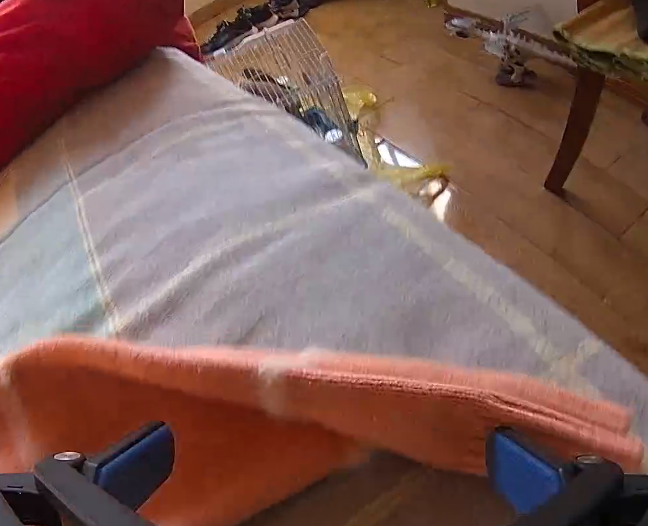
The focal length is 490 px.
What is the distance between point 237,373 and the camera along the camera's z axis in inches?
5.80

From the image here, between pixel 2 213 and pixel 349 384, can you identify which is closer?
pixel 349 384

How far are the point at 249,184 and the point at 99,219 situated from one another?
0.105m

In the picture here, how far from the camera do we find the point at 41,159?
0.403 metres

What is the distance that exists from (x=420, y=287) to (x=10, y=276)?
277 millimetres

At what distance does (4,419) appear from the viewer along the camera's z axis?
16.3 cm

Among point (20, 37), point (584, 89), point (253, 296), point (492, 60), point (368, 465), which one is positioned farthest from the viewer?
point (492, 60)

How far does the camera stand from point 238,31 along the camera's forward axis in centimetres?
168.5

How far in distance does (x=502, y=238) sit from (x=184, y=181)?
2.193 ft

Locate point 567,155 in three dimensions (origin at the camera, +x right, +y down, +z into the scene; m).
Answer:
(0.417, -0.195, 0.757)

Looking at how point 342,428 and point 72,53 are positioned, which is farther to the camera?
point 72,53

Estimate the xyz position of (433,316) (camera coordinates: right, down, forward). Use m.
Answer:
(0.047, 0.023, 0.206)

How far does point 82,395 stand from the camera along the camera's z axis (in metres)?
0.160

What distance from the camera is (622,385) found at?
0.168 meters

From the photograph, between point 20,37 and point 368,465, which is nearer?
point 368,465

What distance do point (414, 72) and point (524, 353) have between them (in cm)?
120.5

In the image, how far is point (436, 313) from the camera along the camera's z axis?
206 mm

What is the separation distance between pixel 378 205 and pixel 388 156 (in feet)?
2.696

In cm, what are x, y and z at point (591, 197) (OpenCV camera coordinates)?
(50.5, -13.7, 82.2)

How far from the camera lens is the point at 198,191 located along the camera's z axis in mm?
290

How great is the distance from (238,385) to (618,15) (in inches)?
24.21

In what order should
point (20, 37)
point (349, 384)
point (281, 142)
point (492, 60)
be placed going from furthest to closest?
1. point (492, 60)
2. point (20, 37)
3. point (281, 142)
4. point (349, 384)

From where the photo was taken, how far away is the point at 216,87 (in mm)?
419
